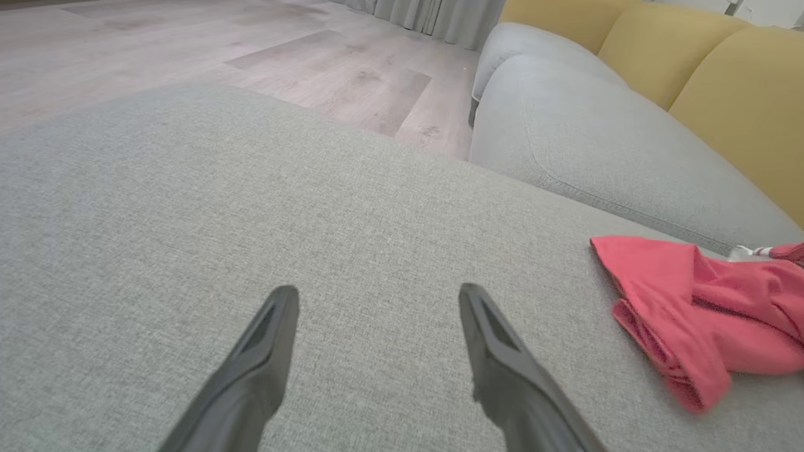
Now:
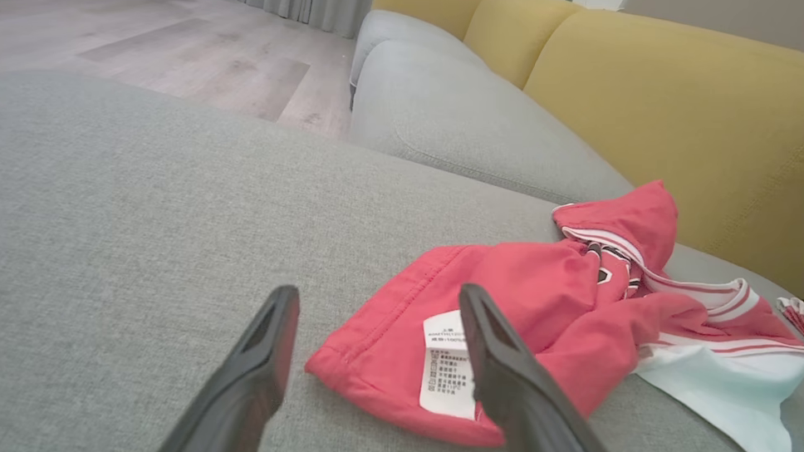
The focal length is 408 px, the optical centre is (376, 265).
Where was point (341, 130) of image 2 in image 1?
[459, 144]
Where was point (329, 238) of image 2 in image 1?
[491, 287]
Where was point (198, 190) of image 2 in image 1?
[358, 220]
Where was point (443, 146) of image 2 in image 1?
[587, 176]
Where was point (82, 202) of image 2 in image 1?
[254, 226]
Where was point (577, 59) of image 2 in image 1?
[742, 82]
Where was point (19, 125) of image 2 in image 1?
[197, 139]
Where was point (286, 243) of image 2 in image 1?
[448, 290]
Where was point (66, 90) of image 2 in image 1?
[234, 105]
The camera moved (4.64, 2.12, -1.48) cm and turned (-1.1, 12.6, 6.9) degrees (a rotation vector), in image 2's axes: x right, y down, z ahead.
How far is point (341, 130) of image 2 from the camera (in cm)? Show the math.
Match in image 1: (459, 144)
Lens distortion: small
Corrected for the turn = (459, 144) rotated by (1.1, -12.6, -6.9) degrees = (353, 134)
Disparity in x = 353 - 341 = 12 px
Pixels from centre = 353 - 376 = -23 px
Depth = (focal length * move right - pixels from centre * move ahead) / disparity = (408 * 4.64 - (-23) * (-1.48)) / 12 = (1893.12 - 34.04) / 12 = 1859.08 / 12 = 154.9 cm
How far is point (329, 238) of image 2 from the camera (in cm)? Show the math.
Match in image 1: (491, 287)
Lens distortion: small
Corrected for the turn = (491, 287) rotated by (1.1, -12.6, -6.9) degrees = (400, 270)
Disparity in x = 400 - 329 = 71 px
Pixels from centre = 400 - 376 = 24 px
Depth = (focal length * move right - pixels from centre * move ahead) / disparity = (408 * 4.64 - 24 * (-1.48)) / 71 = (1893.12 - (-35.52)) / 71 = 1928.64 / 71 = 27.2 cm
